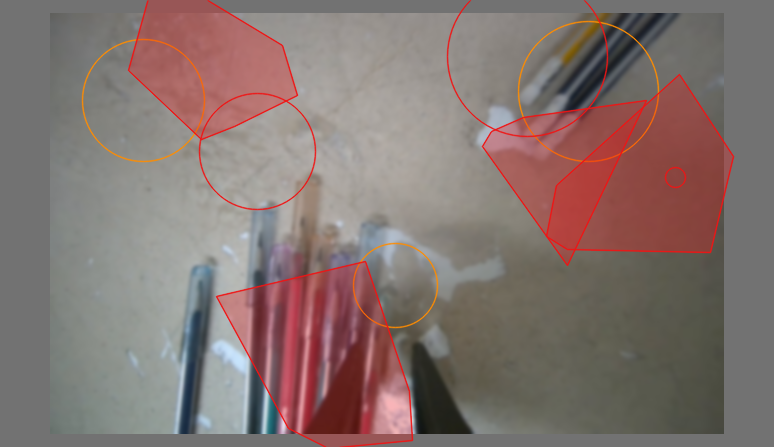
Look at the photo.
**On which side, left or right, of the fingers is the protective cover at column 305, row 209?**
left

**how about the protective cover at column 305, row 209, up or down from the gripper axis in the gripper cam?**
up

